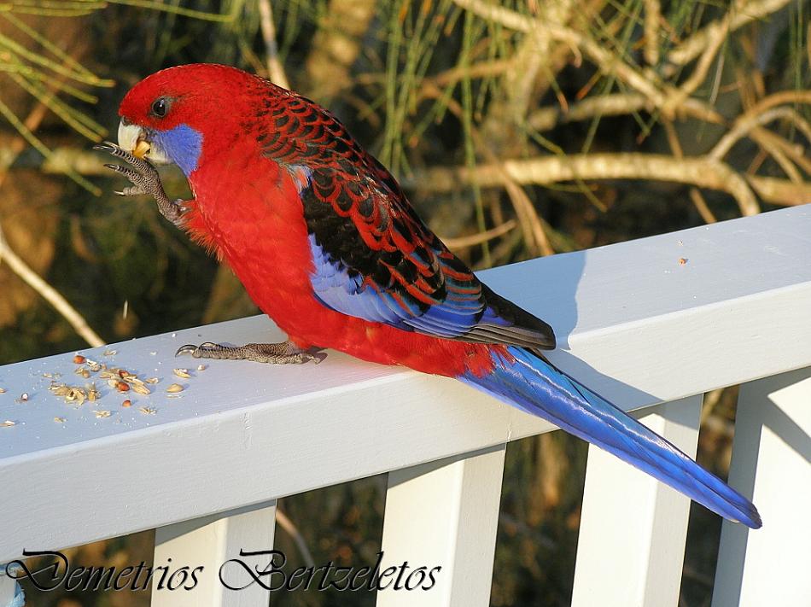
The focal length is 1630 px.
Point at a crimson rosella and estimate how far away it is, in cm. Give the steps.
Position in the image: (355, 259)
Edge pixels: (125, 100), (760, 525)
Apparent size = sqrt((760 - 125)^2 + (525 - 100)^2) = 764 px
True size: about 33.0 cm
Distance = focal length * true size / apparent size = 1630 * 33.0 / 764 = 70.4 cm
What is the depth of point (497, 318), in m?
0.680
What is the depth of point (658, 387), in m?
0.692
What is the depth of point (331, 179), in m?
0.705
